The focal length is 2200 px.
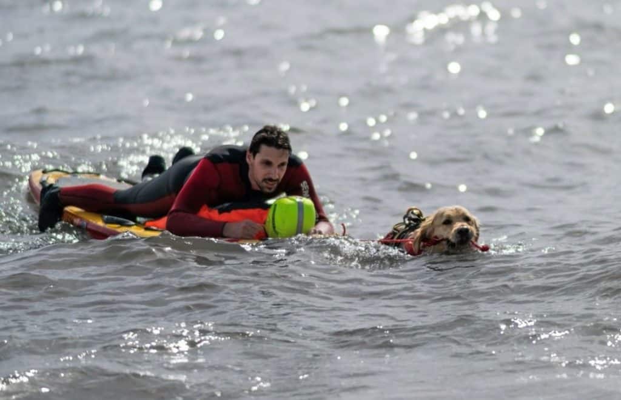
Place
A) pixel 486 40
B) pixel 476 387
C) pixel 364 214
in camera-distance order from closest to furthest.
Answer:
pixel 476 387
pixel 364 214
pixel 486 40

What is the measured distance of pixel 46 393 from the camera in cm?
1066

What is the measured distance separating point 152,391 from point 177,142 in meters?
17.0

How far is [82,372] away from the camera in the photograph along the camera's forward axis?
1107 cm

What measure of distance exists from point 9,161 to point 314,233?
7.82 m

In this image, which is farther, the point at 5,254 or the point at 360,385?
the point at 5,254

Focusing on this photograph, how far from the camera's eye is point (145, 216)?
1842 centimetres

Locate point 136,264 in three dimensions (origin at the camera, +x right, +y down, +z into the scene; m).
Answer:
(-1.22, 0.46, 15.45)

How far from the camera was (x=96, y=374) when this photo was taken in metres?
11.1

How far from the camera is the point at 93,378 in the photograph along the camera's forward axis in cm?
1096

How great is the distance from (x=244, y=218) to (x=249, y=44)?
26.8 metres

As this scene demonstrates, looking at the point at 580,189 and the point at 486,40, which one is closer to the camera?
the point at 580,189

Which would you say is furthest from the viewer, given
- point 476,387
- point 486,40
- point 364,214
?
point 486,40

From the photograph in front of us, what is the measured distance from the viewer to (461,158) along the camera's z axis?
27.6m

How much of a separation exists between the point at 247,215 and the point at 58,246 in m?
1.54

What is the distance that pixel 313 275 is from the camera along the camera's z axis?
1548cm

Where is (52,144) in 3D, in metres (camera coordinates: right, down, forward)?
(-3.12, -0.68, 26.62)

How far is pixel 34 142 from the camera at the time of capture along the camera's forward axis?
2706cm

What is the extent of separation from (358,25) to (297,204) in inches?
1200

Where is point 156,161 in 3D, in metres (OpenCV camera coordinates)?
(-1.41, -0.35, 20.20)

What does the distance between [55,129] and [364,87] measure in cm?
876

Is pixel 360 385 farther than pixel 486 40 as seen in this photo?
No

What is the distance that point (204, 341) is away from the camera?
12.1 meters
